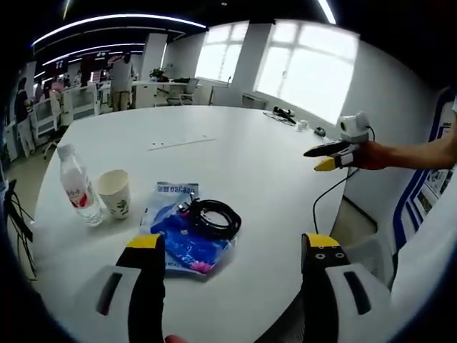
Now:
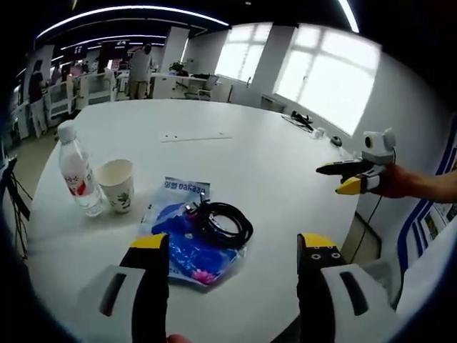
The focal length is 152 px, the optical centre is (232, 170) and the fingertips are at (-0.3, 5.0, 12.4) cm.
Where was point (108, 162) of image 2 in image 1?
[104, 173]
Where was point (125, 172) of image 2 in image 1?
[121, 181]
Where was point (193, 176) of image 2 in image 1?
[184, 178]
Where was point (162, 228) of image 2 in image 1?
[159, 227]
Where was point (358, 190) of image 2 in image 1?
[333, 166]
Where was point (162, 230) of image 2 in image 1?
[160, 229]
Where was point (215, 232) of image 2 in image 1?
[207, 226]
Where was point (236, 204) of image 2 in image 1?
[224, 199]
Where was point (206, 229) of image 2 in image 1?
[198, 225]
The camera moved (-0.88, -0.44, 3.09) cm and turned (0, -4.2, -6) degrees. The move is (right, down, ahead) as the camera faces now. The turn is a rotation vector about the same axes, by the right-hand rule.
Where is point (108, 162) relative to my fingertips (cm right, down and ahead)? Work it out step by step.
Match in image 1: (104, 173)
Lens distortion: too large to triangulate
Depth: about 20.1 cm
Right of the camera: about -22.1 cm
Down from the camera: about -1.3 cm
From the fingertips = (right, down, depth) - fingertips = (-22.1, -1.3, 20.1) - (-0.3, 5.0, 12.4) = (-21.8, -6.3, 7.7) cm
Would closing now pinch that exact spot? no
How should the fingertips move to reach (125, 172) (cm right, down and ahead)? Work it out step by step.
Match in image 1: (121, 181)
Lens distortion: too large to triangulate
Depth: about 21.9 cm
Right of the camera: about -19.0 cm
Down from the camera: about 0.5 cm
From the fingertips = (right, down, depth) - fingertips = (-19.0, 0.5, 21.9) - (-0.3, 5.0, 12.4) = (-18.7, -4.5, 9.5) cm
Would closing now pinch that exact spot? no
